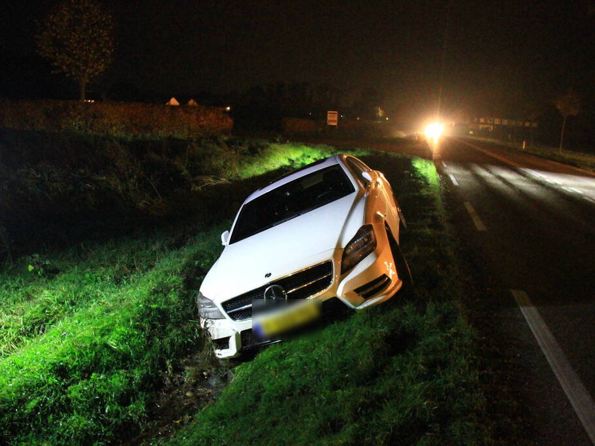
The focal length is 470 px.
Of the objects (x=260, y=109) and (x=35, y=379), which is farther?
(x=260, y=109)

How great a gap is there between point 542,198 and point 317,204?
922 centimetres

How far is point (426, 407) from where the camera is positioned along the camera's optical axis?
10.5 ft

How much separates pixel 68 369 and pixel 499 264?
17.8ft

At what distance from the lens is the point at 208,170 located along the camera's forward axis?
15571mm

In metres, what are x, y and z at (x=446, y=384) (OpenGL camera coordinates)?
(1.08, -1.17, -3.43)

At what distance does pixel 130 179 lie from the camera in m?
13.1

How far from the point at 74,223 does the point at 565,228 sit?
9.85m

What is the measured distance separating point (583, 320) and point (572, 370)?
3.49 ft

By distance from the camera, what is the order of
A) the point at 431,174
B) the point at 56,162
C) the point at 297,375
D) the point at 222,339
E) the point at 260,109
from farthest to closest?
1. the point at 260,109
2. the point at 431,174
3. the point at 56,162
4. the point at 222,339
5. the point at 297,375

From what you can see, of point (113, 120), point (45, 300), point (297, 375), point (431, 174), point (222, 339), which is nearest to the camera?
point (297, 375)

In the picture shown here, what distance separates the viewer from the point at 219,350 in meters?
4.76

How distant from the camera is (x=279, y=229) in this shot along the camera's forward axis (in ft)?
17.7

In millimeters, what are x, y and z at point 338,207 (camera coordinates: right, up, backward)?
(468, 179, -5395)

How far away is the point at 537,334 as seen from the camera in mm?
4390

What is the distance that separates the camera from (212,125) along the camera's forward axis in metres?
27.3

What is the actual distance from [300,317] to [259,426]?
45.6 inches

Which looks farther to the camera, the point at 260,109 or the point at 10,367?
the point at 260,109

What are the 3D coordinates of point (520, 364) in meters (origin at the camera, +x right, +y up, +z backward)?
(1.81, -1.15, -3.88)

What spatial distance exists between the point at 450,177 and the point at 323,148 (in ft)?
32.5

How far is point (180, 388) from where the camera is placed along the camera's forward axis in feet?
15.4

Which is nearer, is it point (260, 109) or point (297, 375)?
point (297, 375)

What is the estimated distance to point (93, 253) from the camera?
323 inches
